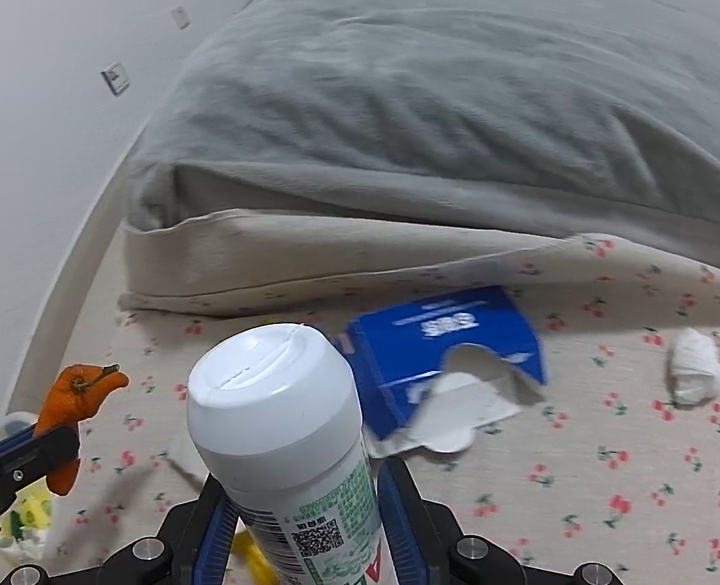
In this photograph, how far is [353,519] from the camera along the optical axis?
0.093m

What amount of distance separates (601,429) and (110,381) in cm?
26.1

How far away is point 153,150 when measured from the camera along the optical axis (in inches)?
8.88

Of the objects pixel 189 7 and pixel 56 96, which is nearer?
pixel 56 96

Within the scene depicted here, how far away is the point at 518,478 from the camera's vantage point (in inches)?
7.63

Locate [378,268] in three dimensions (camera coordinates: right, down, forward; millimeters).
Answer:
(10, -13, 227)

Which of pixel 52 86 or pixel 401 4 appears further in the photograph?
pixel 52 86

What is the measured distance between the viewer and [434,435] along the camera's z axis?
20.9 centimetres

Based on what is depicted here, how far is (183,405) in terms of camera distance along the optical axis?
255 millimetres

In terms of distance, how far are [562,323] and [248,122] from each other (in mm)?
213

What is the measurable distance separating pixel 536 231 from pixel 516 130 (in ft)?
0.179

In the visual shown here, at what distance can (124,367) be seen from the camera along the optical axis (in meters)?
0.280

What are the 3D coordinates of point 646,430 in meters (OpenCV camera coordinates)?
(0.163, 0.068, 0.191)

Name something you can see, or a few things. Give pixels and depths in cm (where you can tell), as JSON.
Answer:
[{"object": "crumpled tissue", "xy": [692, 365]}, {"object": "white bottle", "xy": [291, 462], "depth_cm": 7.7}, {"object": "grey duvet", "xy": [446, 102], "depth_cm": 20.5}, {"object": "torn blue box", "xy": [446, 344], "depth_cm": 21.2}]

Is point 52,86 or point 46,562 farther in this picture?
point 52,86

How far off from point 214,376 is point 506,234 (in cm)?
17.7

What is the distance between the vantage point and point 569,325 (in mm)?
236

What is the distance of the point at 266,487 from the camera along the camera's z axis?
7.8 centimetres
